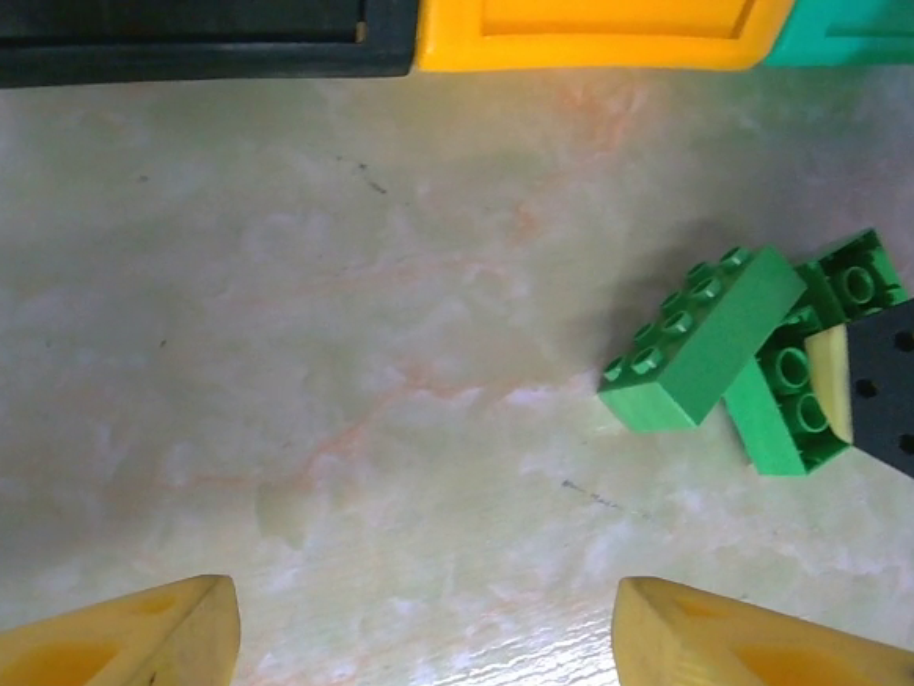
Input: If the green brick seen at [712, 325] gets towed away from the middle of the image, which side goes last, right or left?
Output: left
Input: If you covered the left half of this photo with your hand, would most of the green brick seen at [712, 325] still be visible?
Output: yes
